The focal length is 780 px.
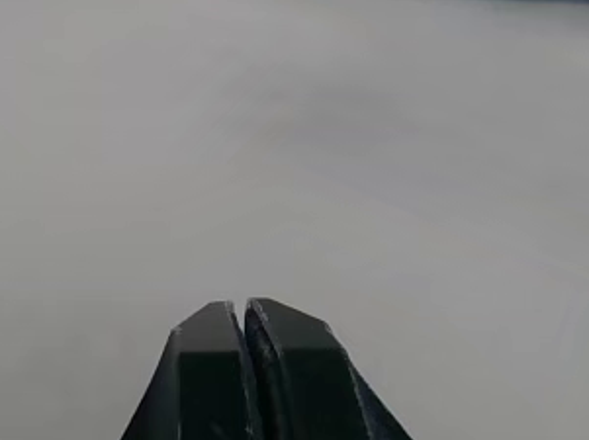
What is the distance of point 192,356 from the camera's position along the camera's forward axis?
0.07 m

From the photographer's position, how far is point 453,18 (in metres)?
0.34

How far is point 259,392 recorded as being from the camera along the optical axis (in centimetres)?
7.5

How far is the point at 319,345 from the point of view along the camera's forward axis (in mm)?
79

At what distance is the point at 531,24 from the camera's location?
34.4cm

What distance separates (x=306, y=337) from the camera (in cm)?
8.0
